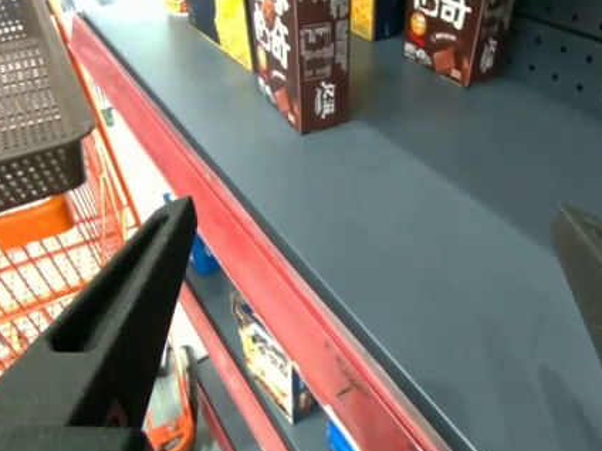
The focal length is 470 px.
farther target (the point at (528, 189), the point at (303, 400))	The point at (303, 400).
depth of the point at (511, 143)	347 millimetres.
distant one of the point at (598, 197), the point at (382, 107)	The point at (382, 107).
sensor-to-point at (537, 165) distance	326 millimetres.
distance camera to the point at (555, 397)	207 millimetres.
